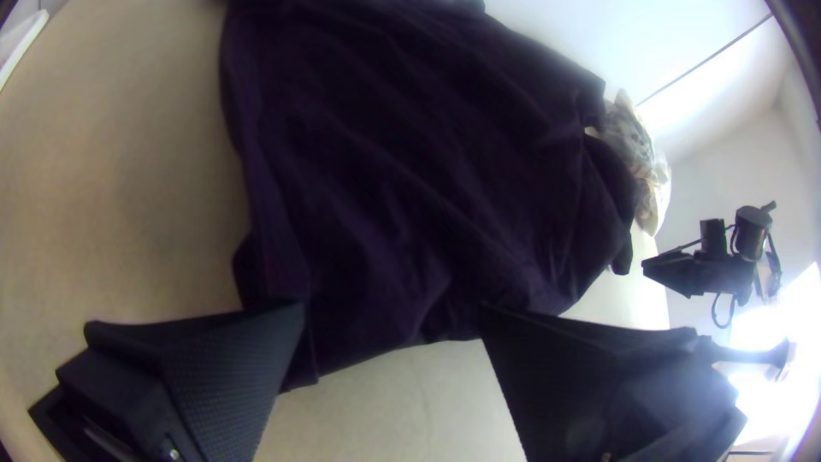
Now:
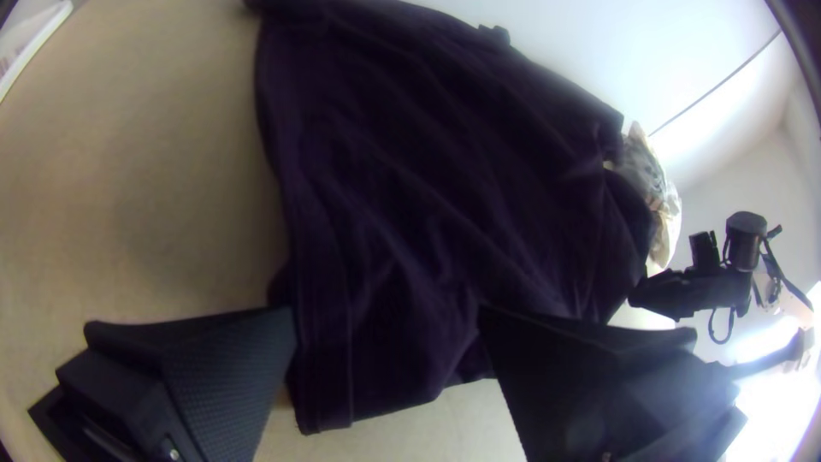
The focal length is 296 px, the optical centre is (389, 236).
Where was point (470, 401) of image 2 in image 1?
[435, 365]
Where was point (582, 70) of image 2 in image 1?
[566, 38]
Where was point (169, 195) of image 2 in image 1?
[143, 181]
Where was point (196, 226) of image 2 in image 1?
[167, 207]
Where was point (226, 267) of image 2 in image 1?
[194, 242]
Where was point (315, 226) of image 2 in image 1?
[271, 198]
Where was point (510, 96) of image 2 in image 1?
[480, 63]
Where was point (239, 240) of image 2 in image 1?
[205, 217]
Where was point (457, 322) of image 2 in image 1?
[415, 285]
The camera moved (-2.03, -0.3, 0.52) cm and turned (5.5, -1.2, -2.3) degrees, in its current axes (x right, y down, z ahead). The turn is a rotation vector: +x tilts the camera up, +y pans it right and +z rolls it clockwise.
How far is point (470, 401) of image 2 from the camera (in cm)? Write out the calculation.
Same point in image 1: (435, 365)
Lens distortion: too large to triangulate
Depth ~ 15.5 cm
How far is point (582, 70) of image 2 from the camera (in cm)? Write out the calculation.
Same point in image 1: (566, 38)
Lens distortion: too large to triangulate
Depth ~ 58.0 cm
